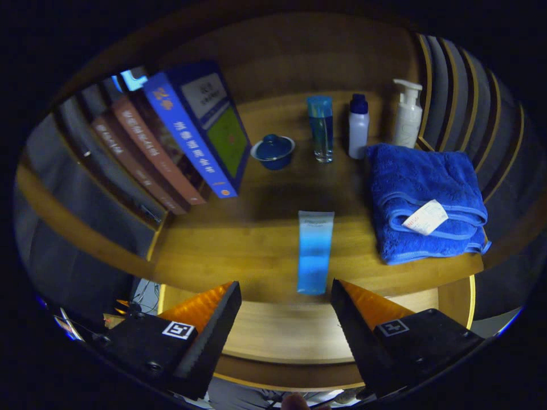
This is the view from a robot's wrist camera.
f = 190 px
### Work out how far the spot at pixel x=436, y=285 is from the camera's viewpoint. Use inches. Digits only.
5.5

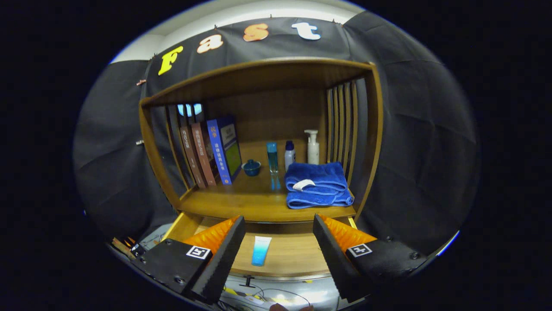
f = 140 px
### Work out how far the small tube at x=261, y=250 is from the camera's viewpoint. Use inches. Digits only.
11.9

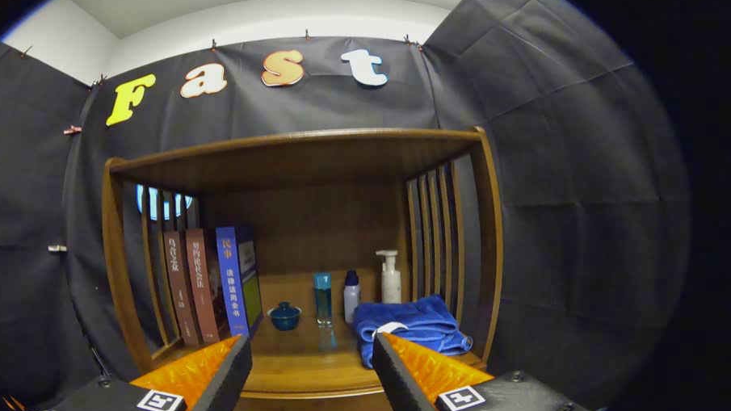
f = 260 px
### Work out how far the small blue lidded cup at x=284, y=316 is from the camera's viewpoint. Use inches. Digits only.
18.5

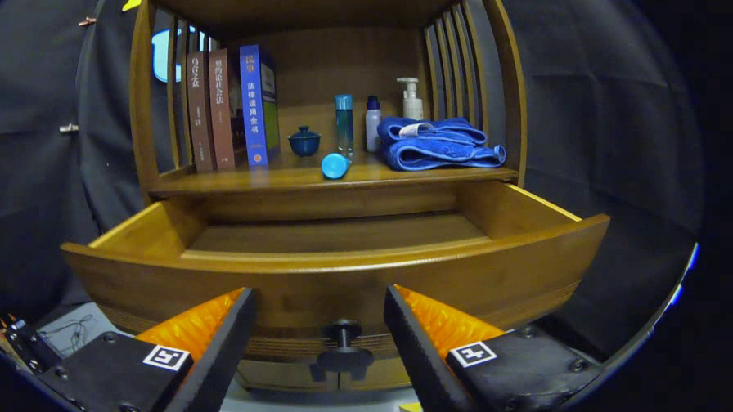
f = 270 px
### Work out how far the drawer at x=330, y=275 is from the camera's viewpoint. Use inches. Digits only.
5.8

